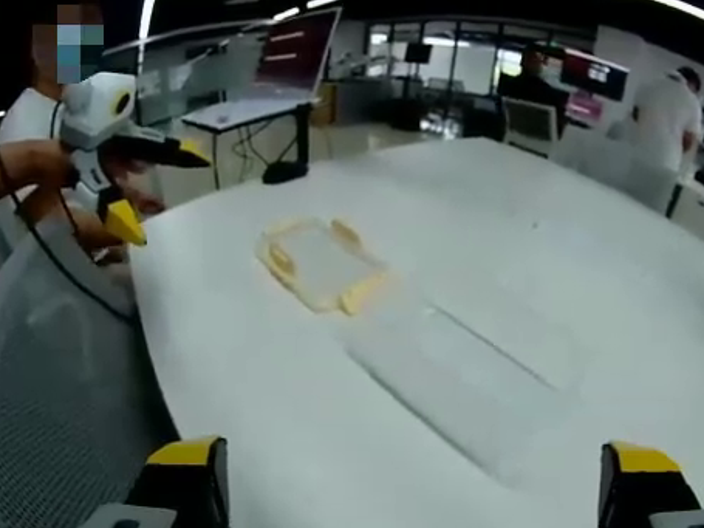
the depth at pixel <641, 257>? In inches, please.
17.1 inches
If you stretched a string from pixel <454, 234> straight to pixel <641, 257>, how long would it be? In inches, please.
15.1 inches
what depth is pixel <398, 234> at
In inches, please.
18.3 inches
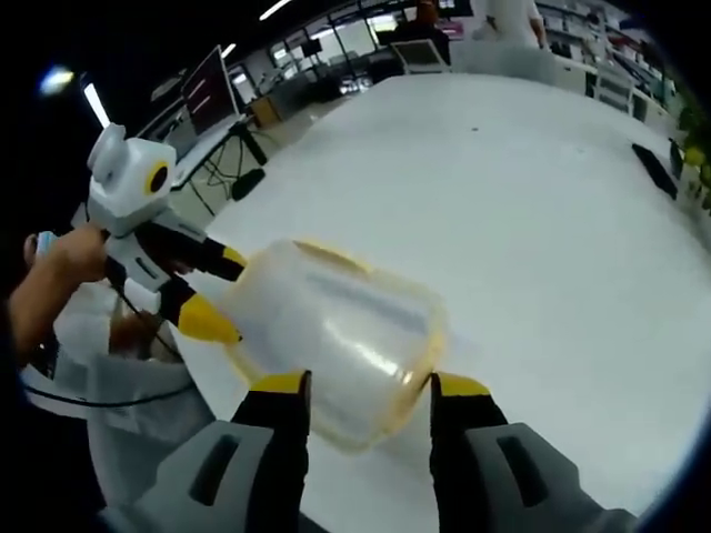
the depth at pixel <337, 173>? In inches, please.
14.9 inches
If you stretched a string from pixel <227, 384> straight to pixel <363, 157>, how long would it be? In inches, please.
16.1 inches
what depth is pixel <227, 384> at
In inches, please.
8.7 inches
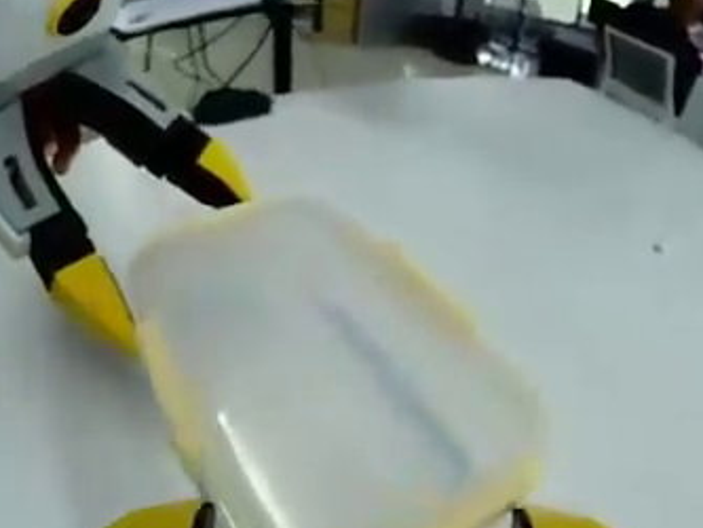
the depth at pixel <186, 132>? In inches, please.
8.2 inches
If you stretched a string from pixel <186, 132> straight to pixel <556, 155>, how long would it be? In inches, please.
17.7 inches
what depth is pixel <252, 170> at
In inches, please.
16.2 inches
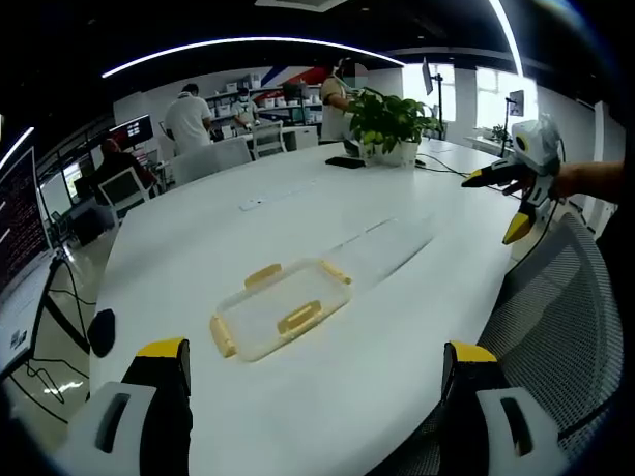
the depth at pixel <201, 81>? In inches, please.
155.0 inches
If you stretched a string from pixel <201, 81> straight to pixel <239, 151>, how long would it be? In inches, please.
204.0 inches
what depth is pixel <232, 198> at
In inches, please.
25.9 inches
